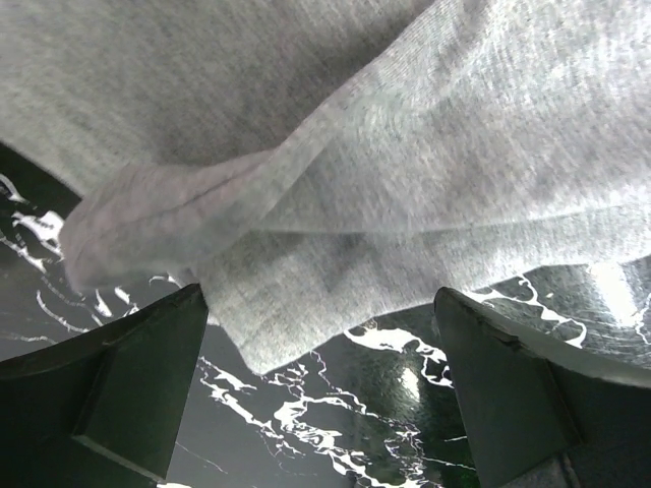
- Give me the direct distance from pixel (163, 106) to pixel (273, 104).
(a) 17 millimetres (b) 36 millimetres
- b
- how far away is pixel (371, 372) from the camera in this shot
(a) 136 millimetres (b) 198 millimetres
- b
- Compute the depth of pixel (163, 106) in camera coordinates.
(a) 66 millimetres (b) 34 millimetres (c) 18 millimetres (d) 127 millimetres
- d
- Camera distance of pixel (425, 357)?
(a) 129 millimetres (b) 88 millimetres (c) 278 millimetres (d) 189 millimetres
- d
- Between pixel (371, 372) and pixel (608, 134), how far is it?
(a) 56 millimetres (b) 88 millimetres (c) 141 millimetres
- c
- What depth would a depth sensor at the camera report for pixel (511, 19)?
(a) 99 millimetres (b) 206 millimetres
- a
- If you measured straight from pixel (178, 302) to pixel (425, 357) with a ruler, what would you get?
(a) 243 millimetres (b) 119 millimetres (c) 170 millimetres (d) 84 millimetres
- b
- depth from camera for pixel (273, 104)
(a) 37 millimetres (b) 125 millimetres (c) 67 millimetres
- b
